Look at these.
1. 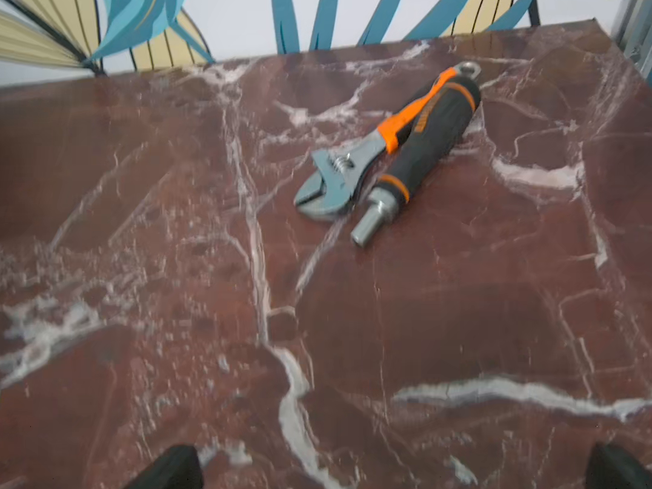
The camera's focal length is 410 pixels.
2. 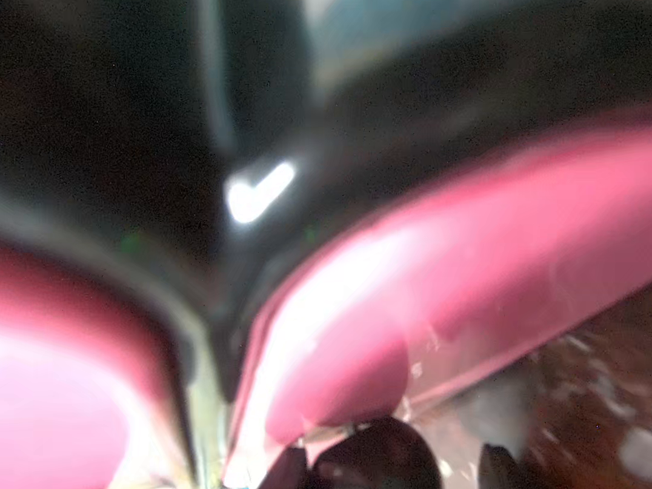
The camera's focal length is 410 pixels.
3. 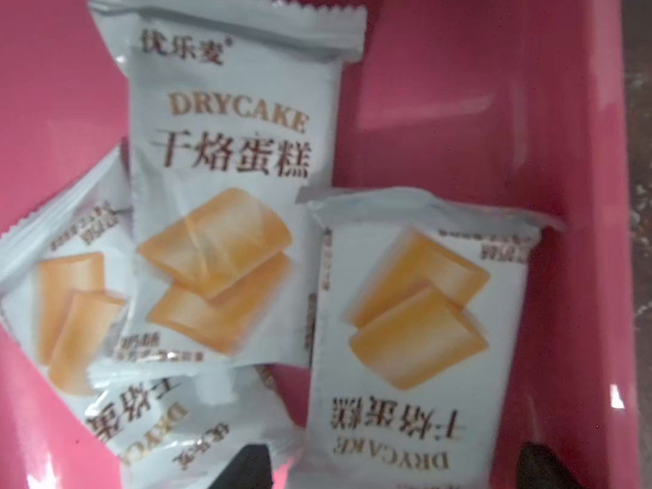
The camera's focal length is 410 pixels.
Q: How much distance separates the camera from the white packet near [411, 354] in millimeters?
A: Looks like 83 mm.
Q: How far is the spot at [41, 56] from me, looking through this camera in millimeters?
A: That's 125 mm.
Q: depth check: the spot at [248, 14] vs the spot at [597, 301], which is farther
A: Farther: the spot at [248, 14]
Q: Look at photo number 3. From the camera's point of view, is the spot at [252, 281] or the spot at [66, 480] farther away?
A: The spot at [66, 480] is further away.
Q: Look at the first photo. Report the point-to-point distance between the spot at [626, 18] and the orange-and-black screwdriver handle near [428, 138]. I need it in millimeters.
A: About 285 mm.
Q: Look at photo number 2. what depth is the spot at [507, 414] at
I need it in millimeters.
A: It's about 93 mm away.
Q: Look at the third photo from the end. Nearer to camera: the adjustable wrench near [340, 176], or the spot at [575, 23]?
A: The nearer one is the adjustable wrench near [340, 176].
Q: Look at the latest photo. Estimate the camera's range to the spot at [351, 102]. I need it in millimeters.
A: Around 105 mm.
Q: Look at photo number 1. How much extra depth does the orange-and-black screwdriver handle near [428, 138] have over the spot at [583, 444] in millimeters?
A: The orange-and-black screwdriver handle near [428, 138] is farther by 94 mm.
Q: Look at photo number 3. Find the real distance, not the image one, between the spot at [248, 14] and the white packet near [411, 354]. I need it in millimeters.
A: roughly 74 mm
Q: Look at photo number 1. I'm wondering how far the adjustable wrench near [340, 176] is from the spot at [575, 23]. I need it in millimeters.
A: My estimate is 306 mm.
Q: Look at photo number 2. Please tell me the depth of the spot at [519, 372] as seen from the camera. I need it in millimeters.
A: Approximately 88 mm.
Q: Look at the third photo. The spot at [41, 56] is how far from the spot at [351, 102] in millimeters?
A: About 87 mm, straight-line.
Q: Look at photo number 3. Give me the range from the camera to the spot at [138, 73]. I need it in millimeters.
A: The camera is 87 mm from the spot at [138, 73].
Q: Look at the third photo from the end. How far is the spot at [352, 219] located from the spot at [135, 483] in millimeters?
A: 210 mm
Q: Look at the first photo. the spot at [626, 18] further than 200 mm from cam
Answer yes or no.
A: yes
